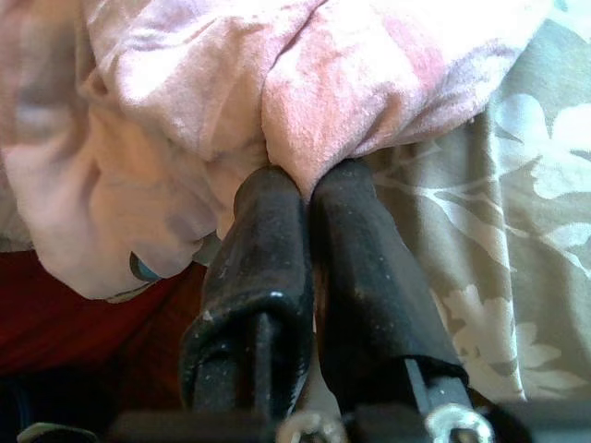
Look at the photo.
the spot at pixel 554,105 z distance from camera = 5.1 in.
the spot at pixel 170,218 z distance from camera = 6.2 in.
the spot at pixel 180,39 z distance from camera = 3.6 in.
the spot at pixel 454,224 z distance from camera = 5.3 in.
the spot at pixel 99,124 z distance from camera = 6.5 in.
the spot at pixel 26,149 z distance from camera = 6.8 in.
